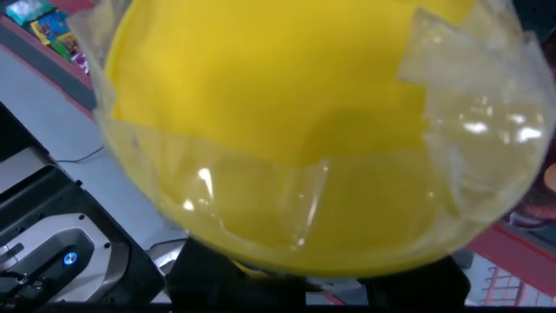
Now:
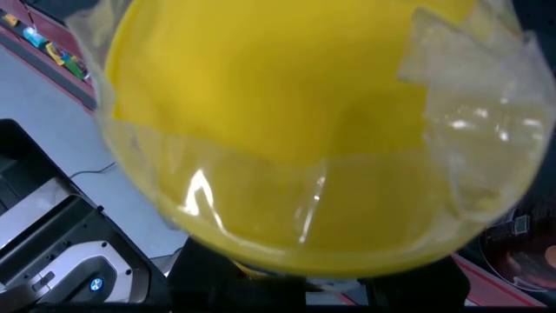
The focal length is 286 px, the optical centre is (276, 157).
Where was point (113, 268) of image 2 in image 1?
[90, 241]
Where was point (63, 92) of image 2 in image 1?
[45, 79]
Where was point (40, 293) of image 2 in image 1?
[6, 265]
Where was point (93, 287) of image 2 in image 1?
[66, 261]
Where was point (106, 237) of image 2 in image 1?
[84, 211]
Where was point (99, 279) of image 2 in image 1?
[74, 253]
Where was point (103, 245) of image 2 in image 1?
[81, 218]
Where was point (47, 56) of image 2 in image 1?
[31, 35]
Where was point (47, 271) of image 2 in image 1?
[15, 243]
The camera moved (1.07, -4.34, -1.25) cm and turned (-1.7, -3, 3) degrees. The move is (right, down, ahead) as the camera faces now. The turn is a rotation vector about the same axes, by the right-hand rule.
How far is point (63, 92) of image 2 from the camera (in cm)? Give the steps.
In image 1: (45, 79)
Lens distortion: small
With the camera's turn undone = (45, 79) rotated by (1.7, 3, -3) degrees = (63, 85)
Parallax in y = 85 - 92 = -7 px, too small to triangulate
Estimated depth ≈ 179.6 cm
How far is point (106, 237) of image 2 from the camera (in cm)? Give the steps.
In image 1: (84, 211)
Lens distortion: small
With the camera's turn undone = (84, 211) rotated by (1.7, 3, -3) degrees = (109, 210)
Parallax in y = 210 - 237 = -27 px
Pixels from centre = 210 - 157 = 53 px
Depth = (focal length * move down - pixels from centre * move ahead) / parallax = (286 * (-4.34) - 53 * (-1.25)) / (-27) = (-1241.24 - (-66.25)) / (-27) = -1174.99 / (-27) = 43.5 cm
